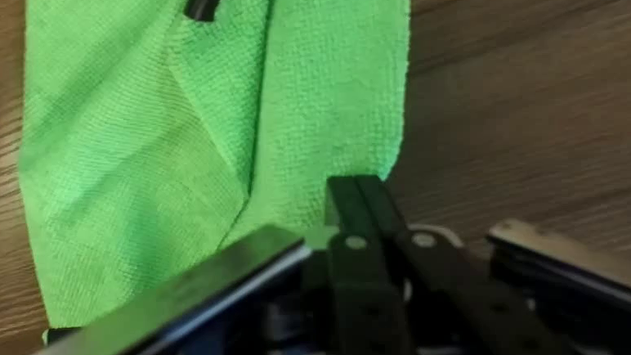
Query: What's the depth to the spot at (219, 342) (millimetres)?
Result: 103 mm
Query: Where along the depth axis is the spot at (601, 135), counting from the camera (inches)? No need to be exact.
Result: 10 in
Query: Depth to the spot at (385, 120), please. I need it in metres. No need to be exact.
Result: 0.20 m
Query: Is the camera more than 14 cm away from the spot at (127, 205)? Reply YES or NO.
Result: YES
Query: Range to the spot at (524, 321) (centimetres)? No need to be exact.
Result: 10 cm
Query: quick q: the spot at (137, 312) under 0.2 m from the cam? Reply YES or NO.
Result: YES
